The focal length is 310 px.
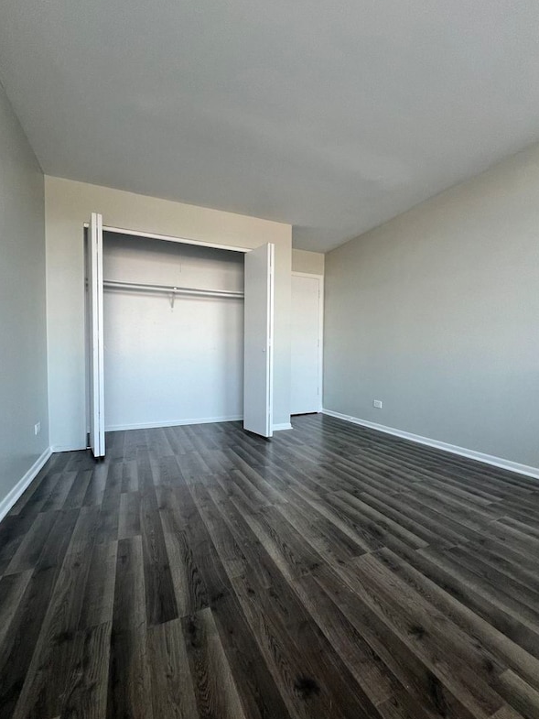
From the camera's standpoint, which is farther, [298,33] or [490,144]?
[490,144]

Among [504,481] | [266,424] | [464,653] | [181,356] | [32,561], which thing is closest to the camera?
[464,653]

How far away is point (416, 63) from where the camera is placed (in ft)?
6.50

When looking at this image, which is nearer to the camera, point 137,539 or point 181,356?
point 137,539

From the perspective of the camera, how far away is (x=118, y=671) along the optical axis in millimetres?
1027

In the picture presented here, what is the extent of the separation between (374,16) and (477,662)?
2965mm

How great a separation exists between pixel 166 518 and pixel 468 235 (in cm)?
381

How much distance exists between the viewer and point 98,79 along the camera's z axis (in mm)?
2151

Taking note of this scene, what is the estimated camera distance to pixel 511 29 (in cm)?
177

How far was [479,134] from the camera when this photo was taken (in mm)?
2580

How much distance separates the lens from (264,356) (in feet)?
13.1

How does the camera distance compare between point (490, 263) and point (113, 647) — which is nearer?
point (113, 647)

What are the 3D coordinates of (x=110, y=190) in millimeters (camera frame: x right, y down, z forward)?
(-1760, -1858, 3585)

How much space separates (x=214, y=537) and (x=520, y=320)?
10.3ft

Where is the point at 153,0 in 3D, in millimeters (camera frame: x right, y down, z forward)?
(-594, -1836, 1681)

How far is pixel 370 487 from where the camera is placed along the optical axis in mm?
2512

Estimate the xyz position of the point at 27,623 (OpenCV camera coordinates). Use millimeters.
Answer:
(-948, 1038, 1231)

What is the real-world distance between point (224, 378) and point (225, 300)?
120 cm

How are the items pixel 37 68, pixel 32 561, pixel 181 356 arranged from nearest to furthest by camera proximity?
pixel 32 561 < pixel 37 68 < pixel 181 356

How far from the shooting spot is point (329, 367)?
5471 mm

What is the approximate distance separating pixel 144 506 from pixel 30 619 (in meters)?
0.94

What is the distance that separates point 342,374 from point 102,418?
3514 millimetres

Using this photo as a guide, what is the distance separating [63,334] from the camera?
11.2 feet
